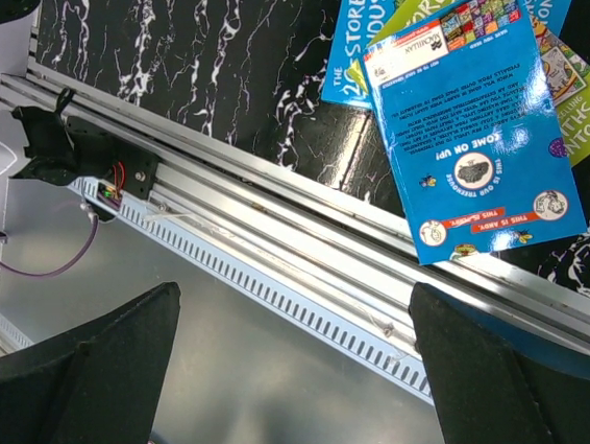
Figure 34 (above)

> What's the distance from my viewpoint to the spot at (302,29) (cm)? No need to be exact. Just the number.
46
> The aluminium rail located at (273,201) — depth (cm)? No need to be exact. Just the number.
50
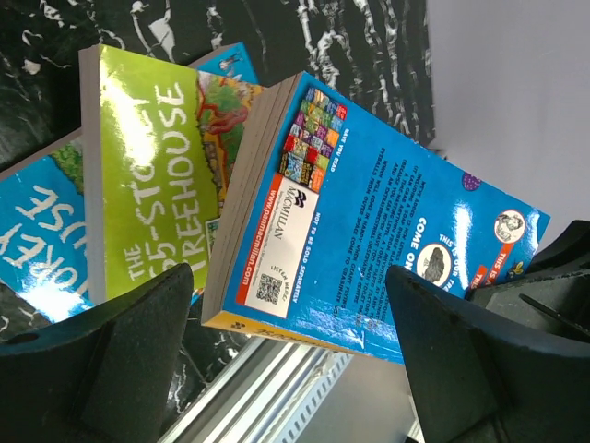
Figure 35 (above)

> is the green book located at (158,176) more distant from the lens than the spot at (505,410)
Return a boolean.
true
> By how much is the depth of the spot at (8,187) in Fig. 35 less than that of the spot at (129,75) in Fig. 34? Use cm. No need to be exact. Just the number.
43
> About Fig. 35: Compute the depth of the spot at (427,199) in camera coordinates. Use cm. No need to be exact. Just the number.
22
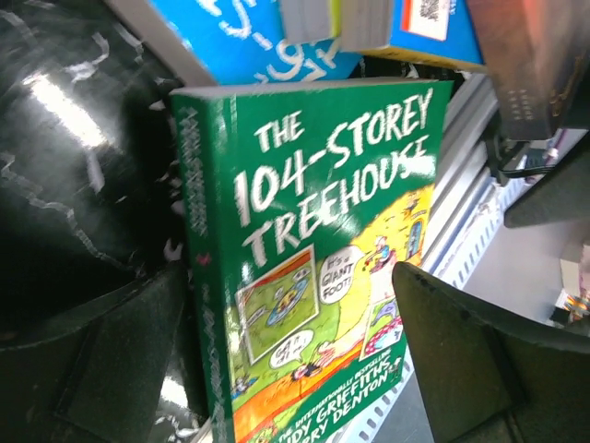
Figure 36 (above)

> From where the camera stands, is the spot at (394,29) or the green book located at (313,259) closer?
spot at (394,29)
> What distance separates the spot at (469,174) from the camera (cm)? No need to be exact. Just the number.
31
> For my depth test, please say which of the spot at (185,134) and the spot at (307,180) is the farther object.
spot at (307,180)
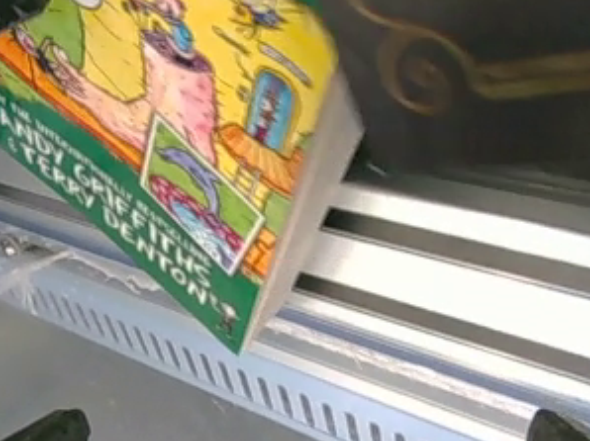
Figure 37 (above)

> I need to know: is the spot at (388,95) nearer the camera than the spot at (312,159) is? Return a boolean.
true
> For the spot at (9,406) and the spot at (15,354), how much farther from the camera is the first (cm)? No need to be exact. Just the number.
8
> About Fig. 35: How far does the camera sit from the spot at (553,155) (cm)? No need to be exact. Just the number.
54
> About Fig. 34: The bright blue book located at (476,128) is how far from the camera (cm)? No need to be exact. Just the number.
32
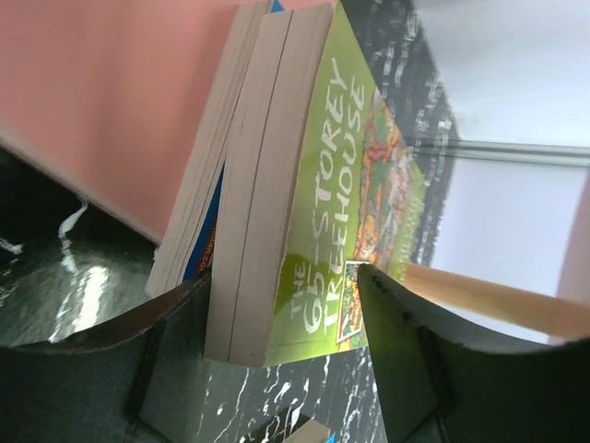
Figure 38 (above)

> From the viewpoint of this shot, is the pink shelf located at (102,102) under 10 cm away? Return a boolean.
false
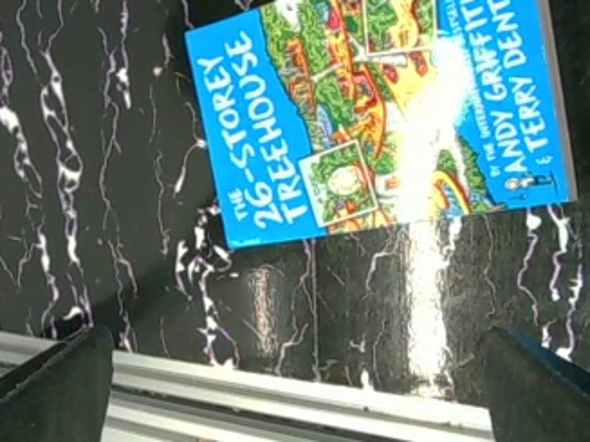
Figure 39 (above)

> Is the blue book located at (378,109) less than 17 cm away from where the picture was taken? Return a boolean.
false
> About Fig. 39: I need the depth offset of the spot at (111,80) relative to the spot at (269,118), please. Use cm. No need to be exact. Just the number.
9
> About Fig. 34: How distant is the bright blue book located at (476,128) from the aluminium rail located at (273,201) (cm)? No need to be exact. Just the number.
25
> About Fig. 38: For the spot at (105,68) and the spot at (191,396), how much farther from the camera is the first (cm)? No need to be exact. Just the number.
3
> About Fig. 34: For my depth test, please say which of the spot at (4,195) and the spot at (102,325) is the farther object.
spot at (4,195)
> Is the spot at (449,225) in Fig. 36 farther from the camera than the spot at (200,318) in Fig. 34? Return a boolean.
false
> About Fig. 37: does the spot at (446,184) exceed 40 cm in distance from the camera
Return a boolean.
false
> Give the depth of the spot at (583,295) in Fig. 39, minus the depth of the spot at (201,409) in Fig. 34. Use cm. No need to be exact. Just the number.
-25
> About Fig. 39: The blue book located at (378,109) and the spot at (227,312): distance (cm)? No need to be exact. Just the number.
17
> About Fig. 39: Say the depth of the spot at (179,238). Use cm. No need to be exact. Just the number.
47
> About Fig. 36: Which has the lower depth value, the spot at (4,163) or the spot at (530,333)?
spot at (530,333)
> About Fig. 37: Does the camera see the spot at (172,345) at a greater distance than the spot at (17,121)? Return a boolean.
true
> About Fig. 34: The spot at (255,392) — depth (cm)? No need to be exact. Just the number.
54
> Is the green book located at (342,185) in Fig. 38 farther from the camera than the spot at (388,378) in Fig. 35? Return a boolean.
false
